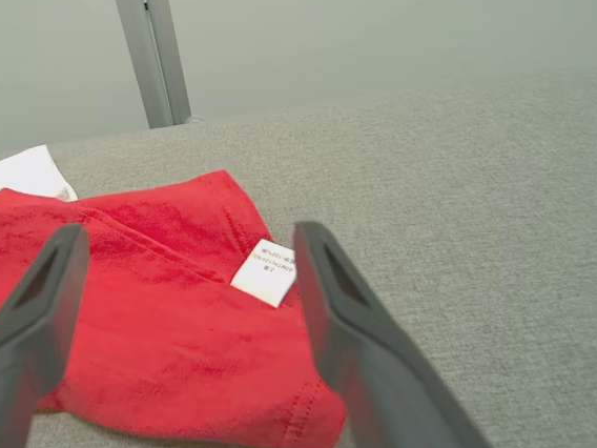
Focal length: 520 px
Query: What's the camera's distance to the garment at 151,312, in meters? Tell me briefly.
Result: Somewhere near 0.243 m.
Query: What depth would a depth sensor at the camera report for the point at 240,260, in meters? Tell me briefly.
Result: 0.279 m from the camera.
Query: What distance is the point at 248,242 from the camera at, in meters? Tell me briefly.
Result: 0.283 m or so.
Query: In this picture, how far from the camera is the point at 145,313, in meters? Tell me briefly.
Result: Around 0.242 m.
